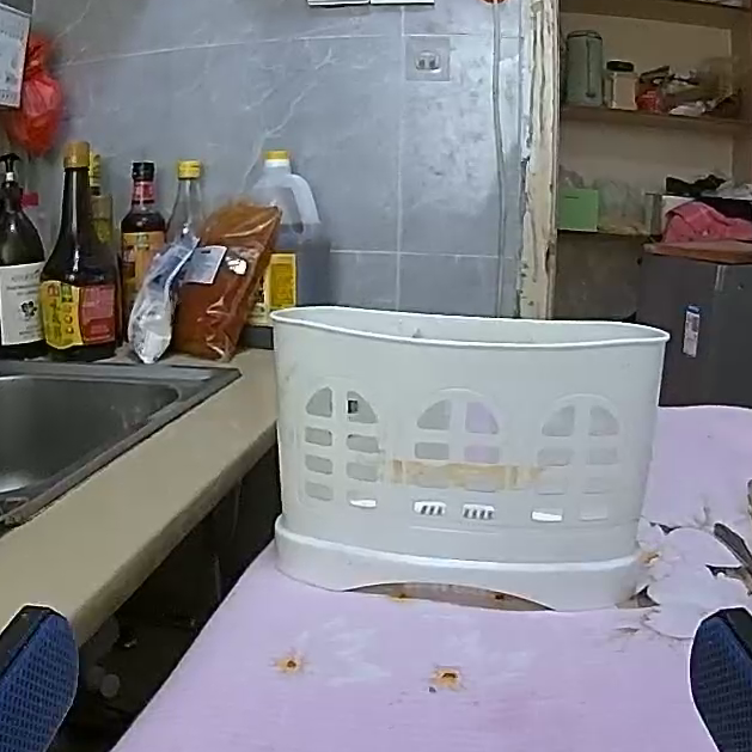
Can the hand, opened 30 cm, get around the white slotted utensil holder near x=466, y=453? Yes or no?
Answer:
yes
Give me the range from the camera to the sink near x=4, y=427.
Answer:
31.2 in
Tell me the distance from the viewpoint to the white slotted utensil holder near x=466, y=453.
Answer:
12.7 in
